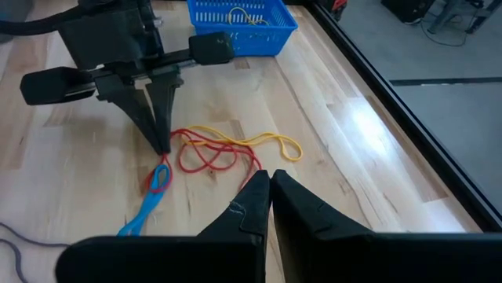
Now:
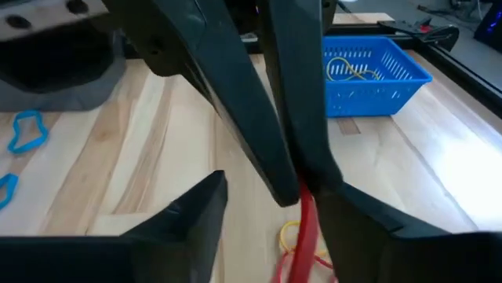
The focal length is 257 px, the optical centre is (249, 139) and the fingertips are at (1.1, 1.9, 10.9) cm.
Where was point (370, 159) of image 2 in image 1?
[253, 86]
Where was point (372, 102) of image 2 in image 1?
[258, 44]
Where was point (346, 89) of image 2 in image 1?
[236, 32]
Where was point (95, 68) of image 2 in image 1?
out of view
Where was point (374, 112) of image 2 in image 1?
[261, 53]
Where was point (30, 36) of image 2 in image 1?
out of view
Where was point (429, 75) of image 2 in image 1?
[296, 24]
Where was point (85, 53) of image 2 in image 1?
out of view
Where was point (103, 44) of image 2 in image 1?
out of view
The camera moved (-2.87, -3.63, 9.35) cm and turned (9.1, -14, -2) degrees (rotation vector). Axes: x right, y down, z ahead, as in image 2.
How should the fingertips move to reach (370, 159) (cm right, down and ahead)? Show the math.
In image 1: (253, 86)
Lens distortion: small
Without the rotation = (253, 86) rotated by (-9.1, 14, 2) degrees = (318, 128)
Shift in x = 318 - 370 = -52 px
Pixels from centre = 318 - 249 = 69 px
Depth = (focal length × move right - pixels from centre × move ahead) / shift = (257 × (-2.87) - 69 × 9.35) / (-52) = (-737.59 - 645.15) / (-52) = -1382.74 / (-52) = 26.6 cm
Right of the camera = (x - centre x) × depth / focal length = (370 - 249) × 26.6 / 257 = 12.5 cm
Down from the camera = (y - centre y) × depth / focal length = (159 - 139) × 26.6 / 257 = 2.1 cm
Offset = (right, down, depth) - fingertips = (12.5, 2.1, 26.6) - (1.1, 1.9, 10.9) = (11.4, 0.2, 15.7) cm
Would closing now pinch that exact spot? no
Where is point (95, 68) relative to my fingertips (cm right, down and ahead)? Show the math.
In image 1: out of view, so can't triangulate
Estimated depth ≈ 10.8 cm
Right of the camera = (x - centre x) × depth / focal length = (95 - 249) × 10.8 / 257 = -6.5 cm
Down from the camera = (y - centre y) × depth / focal length = (68 - 139) × 10.8 / 257 = -3.0 cm
Offset = (right, down, depth) - fingertips = (-6.5, -3.0, 10.8) - (1.1, 1.9, 10.9) = (-7.6, -4.9, -0.1) cm
Would closing now pinch that exact spot? no
